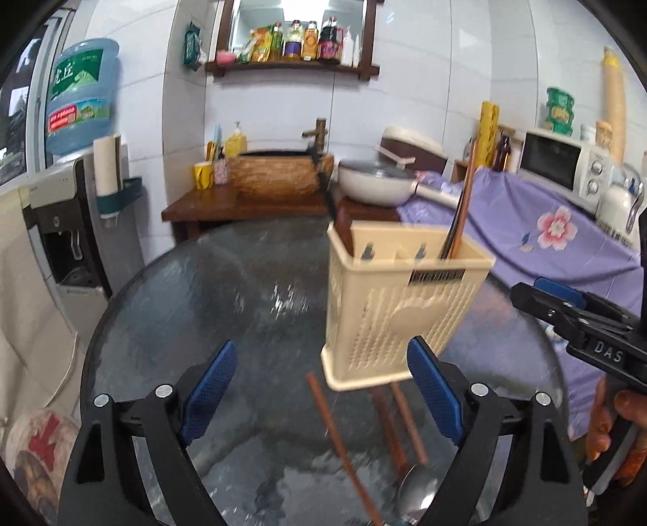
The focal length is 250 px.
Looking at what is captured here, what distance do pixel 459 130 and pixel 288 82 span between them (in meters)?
0.91

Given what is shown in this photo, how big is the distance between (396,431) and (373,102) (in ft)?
4.01

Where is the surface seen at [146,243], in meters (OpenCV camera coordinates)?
(-0.690, -0.112, 0.787)

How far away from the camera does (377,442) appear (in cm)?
19.2

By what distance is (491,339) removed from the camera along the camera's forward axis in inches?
12.32

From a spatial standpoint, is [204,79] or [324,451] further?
[204,79]

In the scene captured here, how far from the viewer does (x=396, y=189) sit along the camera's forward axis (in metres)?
0.74

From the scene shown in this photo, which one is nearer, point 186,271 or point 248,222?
point 186,271

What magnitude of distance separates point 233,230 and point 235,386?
1.388 feet

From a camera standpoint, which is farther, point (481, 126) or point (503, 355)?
point (481, 126)

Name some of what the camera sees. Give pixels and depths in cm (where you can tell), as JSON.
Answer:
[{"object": "basket", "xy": [398, 311], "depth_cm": 18.7}, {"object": "spoon", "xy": [416, 491]}]

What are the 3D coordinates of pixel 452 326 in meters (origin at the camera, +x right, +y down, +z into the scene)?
(0.129, 0.055, 0.220)

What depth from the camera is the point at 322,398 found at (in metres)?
0.23

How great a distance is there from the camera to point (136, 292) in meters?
0.34

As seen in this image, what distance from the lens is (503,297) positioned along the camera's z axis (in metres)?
0.41

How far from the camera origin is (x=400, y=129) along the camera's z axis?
34.09 inches

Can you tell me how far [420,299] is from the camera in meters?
0.18

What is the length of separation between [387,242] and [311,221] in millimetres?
444
